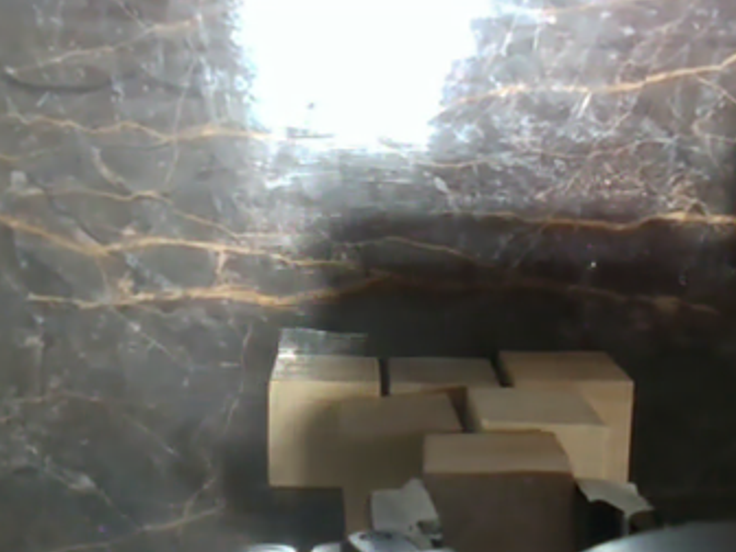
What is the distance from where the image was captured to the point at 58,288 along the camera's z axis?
0.286 meters

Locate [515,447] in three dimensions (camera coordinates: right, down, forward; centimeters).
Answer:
(2.9, 3.4, 19.5)

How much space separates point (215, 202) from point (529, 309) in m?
0.095

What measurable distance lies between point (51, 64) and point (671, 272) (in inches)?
7.24

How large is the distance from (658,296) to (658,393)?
0.028 meters

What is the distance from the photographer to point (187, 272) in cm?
28.5

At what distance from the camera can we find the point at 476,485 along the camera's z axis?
185 millimetres

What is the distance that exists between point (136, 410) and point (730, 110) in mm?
189

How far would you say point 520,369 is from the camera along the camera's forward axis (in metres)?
0.268

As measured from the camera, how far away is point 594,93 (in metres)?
0.276

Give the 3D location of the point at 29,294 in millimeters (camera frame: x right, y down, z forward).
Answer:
(-99, 5, 287)

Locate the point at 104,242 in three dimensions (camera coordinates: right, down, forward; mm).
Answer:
(-76, -10, 284)

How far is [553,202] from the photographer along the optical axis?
0.923 ft

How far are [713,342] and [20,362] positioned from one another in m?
0.201

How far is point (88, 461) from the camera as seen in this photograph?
0.295 m

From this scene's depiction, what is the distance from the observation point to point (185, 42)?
27.4cm

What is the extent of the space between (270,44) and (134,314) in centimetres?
8.7

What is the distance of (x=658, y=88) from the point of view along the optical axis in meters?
0.276
